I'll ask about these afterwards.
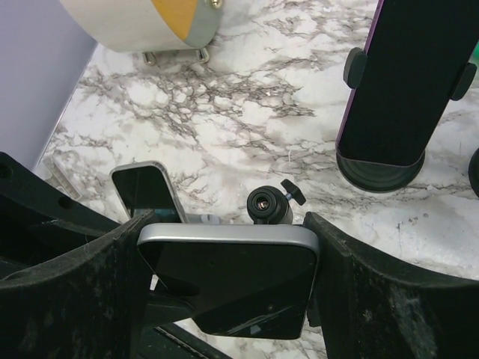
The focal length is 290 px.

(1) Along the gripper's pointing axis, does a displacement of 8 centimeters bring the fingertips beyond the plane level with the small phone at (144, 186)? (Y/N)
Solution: N.
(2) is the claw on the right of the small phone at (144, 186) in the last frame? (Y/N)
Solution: Y.
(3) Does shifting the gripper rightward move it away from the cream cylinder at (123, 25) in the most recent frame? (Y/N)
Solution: Y.
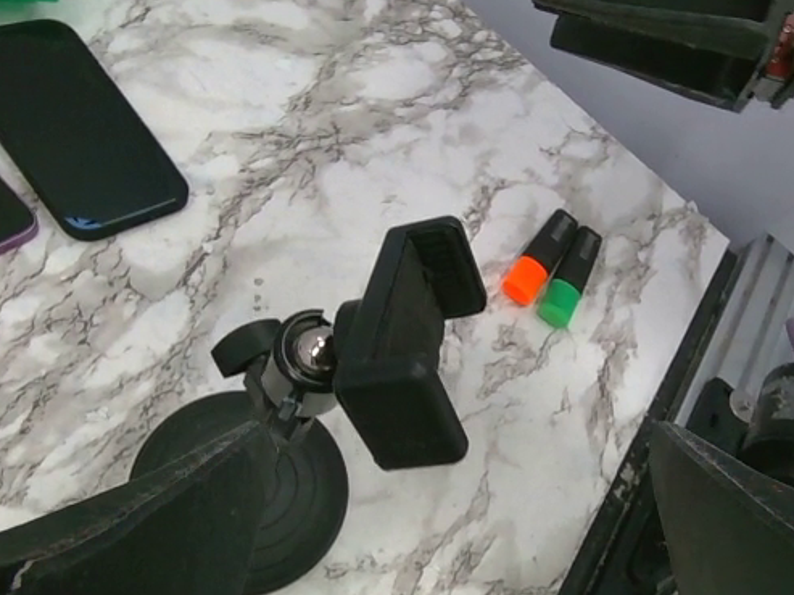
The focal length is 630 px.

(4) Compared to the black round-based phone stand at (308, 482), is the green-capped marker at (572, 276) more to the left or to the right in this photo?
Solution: Right.
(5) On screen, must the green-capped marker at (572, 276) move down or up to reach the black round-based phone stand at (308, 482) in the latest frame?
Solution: Down.
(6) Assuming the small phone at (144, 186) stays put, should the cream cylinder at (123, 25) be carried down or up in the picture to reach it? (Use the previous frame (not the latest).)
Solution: Down.
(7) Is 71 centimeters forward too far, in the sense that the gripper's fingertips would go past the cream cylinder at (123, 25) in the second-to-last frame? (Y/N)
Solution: Y.
